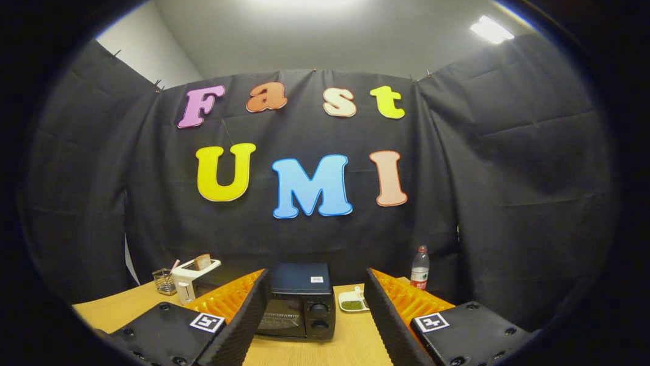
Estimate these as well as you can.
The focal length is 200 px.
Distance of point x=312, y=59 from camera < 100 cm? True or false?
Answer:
False
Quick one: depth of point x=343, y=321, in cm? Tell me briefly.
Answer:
Relative to the camera, point x=343, y=321 sits at a depth of 42.3 cm.
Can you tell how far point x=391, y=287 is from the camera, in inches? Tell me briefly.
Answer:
Point x=391, y=287 sits 4.2 in from the camera.
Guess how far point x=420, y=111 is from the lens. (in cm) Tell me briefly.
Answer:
Relative to the camera, point x=420, y=111 sits at a depth of 104.4 cm.
